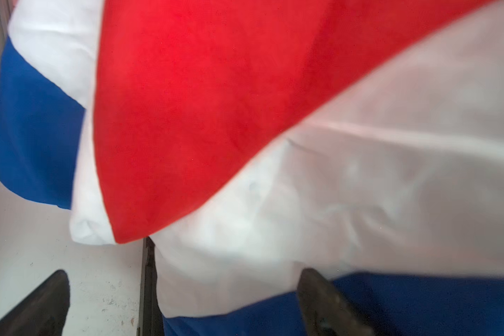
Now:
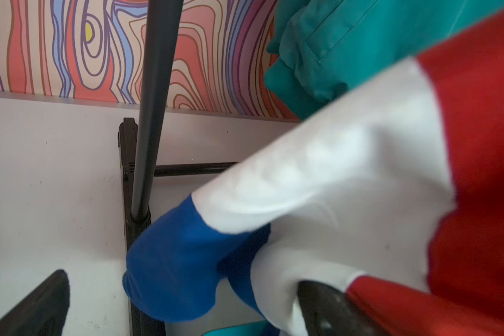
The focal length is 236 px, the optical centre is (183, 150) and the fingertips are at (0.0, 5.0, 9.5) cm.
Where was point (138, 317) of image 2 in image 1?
[149, 285]
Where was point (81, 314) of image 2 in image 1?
[100, 275]
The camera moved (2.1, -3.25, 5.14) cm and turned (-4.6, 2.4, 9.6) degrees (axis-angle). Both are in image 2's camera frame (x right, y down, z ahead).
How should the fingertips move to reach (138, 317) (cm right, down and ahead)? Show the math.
In image 1: (149, 285)
Lens distortion: small
Corrected for the turn = (149, 285) rotated by (4.6, -2.4, -9.6) degrees = (161, 266)
Parallax in y = 266 − 317 = -51 px
Pixels from centre = 266 − 150 = 116 px
Depth = (focal length × move down − pixels from centre × move ahead) / parallax = (236 × (-3.25) − 116 × 5.14) / (-51) = (-767 − 596.24) / (-51) = -1363.24 / (-51) = 26.7 cm
Right of the camera ≈ -5.1 cm
Down from the camera ≈ 17.6 cm
Offset = (right, down, depth) − fingertips = (-5.1, 17.6, 26.7) − (0.0, 5.0, 9.5) = (-5.1, 12.6, 17.2) cm
Between the fingers? no
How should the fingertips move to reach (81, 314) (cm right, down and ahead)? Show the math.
In image 1: (100, 275)
Lens distortion: small
Corrected for the turn = (100, 275) rotated by (4.6, -2.4, -9.6) degrees = (112, 266)
Parallax in y = 266 − 314 = -48 px
Pixels from centre = 266 − 150 = 116 px
Depth = (focal length × move down − pixels from centre × move ahead) / parallax = (236 × (-3.25) − 116 × 5.14) / (-48) = (-767 − 596.24) / (-48) = -1363.24 / (-48) = 28.4 cm
Right of the camera ≈ -12.2 cm
Down from the camera ≈ 18.5 cm
Offset = (right, down, depth) − fingertips = (-12.2, 18.5, 28.4) − (0.0, 5.0, 9.5) = (-12.2, 13.5, 18.9) cm
Between the fingers? no
